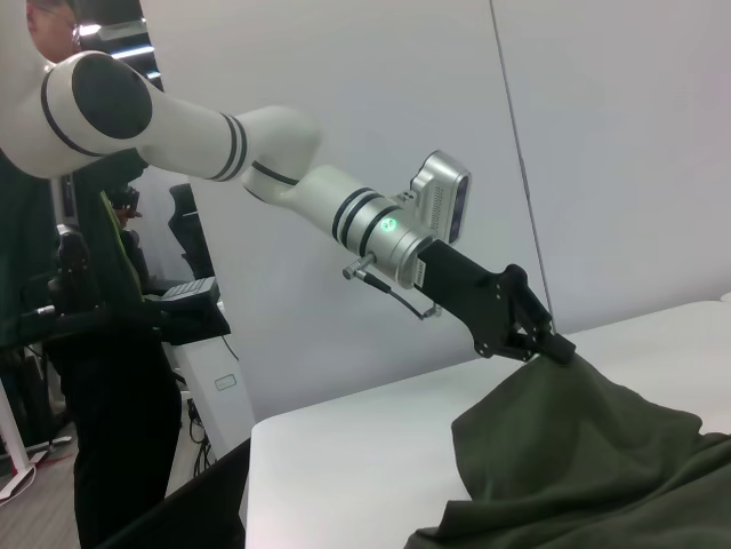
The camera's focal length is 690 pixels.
Which is the more faraway one, the spot at (246, 133) or the spot at (227, 97)?
A) the spot at (227, 97)
B) the spot at (246, 133)
-> A
Which is the more faraway one, the spot at (460, 495) or the spot at (636, 292)?
A) the spot at (460, 495)
B) the spot at (636, 292)
-> B
Which is the more faraway one, the spot at (414, 143) or the spot at (660, 492)?
A) the spot at (414, 143)
B) the spot at (660, 492)
-> A
How far is the spot at (414, 143) away from the spot at (227, 97)?
A) 49.2 centimeters
B) 22.5 centimeters
-> B
